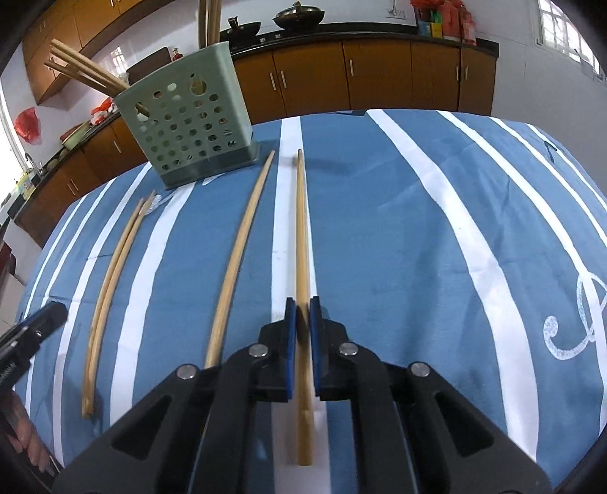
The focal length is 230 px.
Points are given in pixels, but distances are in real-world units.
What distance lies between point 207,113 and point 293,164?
0.11 meters

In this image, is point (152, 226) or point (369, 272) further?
point (152, 226)

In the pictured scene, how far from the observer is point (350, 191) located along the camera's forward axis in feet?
0.62

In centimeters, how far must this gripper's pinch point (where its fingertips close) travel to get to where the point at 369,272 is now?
4.7

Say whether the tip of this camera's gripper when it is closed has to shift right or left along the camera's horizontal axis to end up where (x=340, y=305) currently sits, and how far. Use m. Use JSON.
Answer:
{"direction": "right", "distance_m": 0.021}

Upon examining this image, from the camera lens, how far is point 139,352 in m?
0.13

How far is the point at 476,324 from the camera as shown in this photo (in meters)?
0.10

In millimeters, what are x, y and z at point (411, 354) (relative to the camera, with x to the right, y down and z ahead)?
(58, 56, 104)

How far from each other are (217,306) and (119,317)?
0.11 metres

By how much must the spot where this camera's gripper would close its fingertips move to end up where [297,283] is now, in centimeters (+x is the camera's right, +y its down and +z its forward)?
(-0.4, -1.5, 1.2)

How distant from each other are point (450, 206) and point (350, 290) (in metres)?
0.11

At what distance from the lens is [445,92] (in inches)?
41.34

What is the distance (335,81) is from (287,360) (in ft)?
4.58

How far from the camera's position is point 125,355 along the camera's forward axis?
0.413ft

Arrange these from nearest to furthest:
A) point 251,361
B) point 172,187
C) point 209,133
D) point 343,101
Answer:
point 251,361, point 209,133, point 172,187, point 343,101

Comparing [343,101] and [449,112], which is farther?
[343,101]

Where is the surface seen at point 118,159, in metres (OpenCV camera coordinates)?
(-1.324, -0.635, 1.200)

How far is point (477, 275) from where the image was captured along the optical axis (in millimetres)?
120

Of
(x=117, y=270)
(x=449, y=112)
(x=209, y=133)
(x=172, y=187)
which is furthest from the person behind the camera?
(x=449, y=112)

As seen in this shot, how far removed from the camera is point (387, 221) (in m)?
0.16

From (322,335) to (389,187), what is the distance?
149 mm

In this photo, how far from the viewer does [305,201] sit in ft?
0.62

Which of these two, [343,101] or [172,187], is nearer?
[172,187]

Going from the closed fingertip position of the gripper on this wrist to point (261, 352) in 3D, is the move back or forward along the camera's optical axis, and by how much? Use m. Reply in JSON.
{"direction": "back", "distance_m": 0.057}

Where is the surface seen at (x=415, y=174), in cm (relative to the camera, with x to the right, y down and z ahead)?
(10.6, -6.9, 19.2)

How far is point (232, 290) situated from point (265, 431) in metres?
0.09

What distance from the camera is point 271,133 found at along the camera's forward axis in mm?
298
